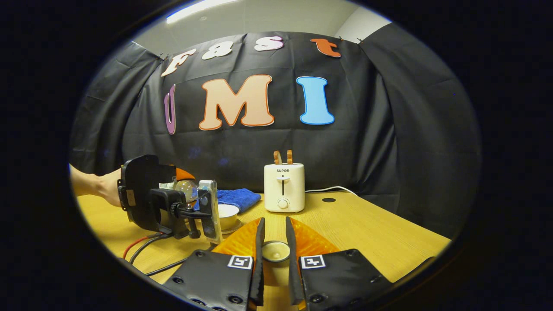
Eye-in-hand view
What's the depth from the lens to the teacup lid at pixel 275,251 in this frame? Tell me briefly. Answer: Depth: 0.096 metres.
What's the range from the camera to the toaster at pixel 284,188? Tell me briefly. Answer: It's 0.400 metres away.
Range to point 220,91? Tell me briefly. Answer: Approximately 0.590 metres.
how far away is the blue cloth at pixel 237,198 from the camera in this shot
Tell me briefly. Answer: 0.448 metres from the camera.
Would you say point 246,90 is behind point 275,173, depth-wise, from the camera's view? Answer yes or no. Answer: yes
